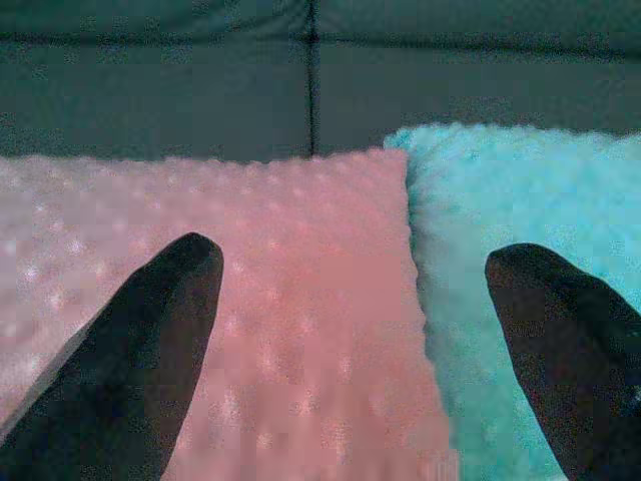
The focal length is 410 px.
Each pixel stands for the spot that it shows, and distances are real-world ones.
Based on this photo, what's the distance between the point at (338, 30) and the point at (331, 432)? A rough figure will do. 18 in
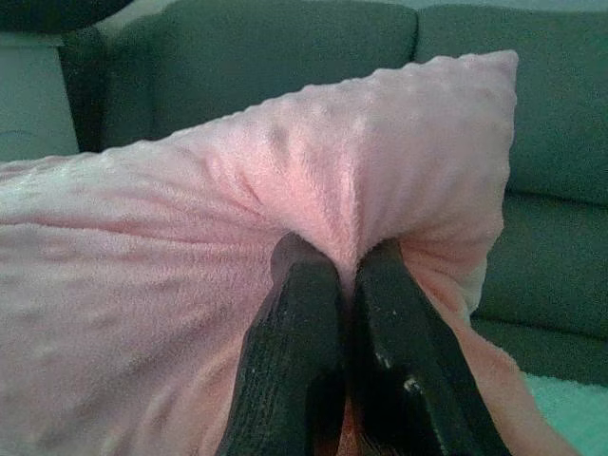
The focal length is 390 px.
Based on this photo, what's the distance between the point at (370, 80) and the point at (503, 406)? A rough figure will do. 4 in
